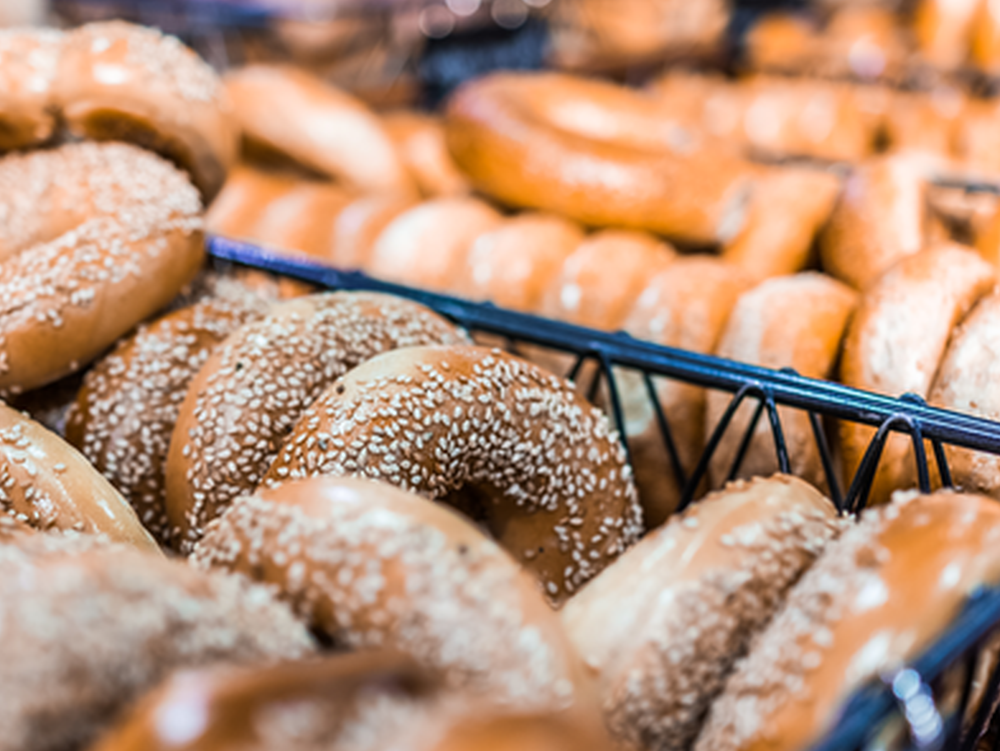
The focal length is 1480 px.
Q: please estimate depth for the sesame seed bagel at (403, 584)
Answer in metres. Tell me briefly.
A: The distance from the camera to the sesame seed bagel at (403, 584) is 0.36 m.
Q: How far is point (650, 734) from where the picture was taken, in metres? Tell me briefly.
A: Point (650, 734) is at a depth of 0.38 m.
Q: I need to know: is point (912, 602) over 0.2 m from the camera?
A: yep
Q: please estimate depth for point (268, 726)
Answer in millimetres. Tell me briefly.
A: The z-distance from the camera to point (268, 726) is 286 mm.
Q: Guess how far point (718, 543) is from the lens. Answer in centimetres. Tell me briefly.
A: Point (718, 543) lies at roughly 40 cm from the camera.
